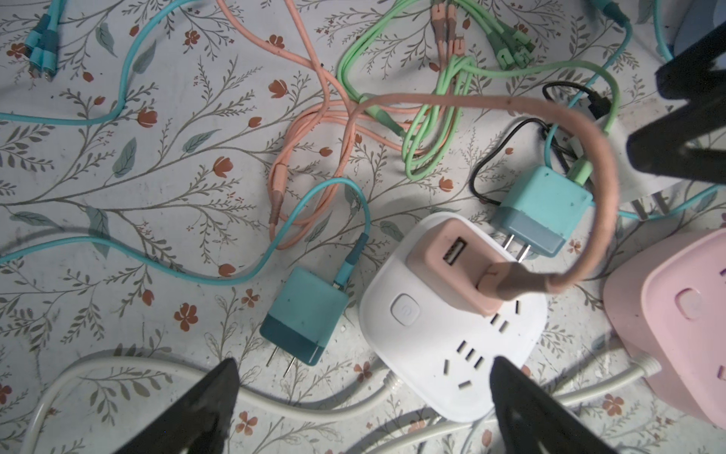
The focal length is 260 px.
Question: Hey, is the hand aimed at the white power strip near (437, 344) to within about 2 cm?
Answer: no

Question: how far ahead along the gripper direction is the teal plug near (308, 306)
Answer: approximately 6 cm

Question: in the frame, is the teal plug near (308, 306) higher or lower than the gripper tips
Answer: higher

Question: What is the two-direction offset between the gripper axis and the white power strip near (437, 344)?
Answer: 5 cm to the right, 4 cm down

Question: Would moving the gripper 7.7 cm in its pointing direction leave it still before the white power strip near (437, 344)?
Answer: no

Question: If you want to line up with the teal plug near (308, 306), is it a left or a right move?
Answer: left

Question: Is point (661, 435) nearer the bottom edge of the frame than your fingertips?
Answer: yes

